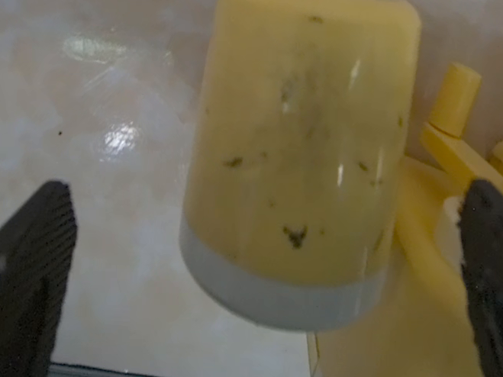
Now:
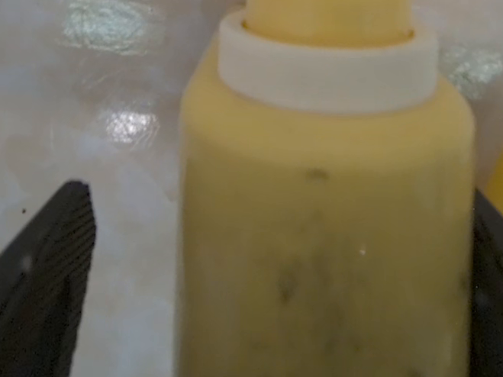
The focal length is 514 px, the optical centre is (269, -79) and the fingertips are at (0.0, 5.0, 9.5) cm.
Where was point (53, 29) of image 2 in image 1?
out of view
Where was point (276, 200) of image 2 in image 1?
[285, 34]
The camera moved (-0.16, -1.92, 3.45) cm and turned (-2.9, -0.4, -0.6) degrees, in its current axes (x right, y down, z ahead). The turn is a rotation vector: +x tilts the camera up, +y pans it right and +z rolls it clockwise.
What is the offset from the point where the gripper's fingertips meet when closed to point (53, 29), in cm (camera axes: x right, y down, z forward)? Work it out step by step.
Match in image 1: out of view, so can't triangulate
Estimated depth ≈ 14.7 cm
Right of the camera ≈ -6.2 cm
Down from the camera ≈ 2.9 cm
From the fingertips = (right, down, depth) − fingertips = (-6.2, 2.9, 14.7) − (0.0, 5.0, 9.5) = (-6.2, -2.1, 5.2) cm
Is that point where the fingertips would close? no
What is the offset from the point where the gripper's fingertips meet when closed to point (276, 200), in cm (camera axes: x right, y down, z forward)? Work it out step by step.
Match in image 1: (285, 34)
Lens distortion: small
Without the rotation = (285, 34) rotated by (2.9, 0.4, 0.6) degrees = (287, 7)
Shift in y = 7 − 200 = -193 px
Pixels from centre = 7 − (-79) = 86 px
Depth = (focal length × move down − pixels from centre × move ahead) ÷ shift = (514 × (-1.92) − 86 × 3.45) ÷ (-193) = (-986.88 − 296.7) ÷ (-193) = -1283.58 ÷ (-193) = 6.7 cm
Right of the camera ≈ 0.1 cm
Down from the camera ≈ 3.4 cm
From the fingertips = (right, down, depth) − fingertips = (0.1, 3.4, 6.7) − (0.0, 5.0, 9.5) = (0.1, -1.6, -2.8) cm
Is that point where the fingertips would close? no
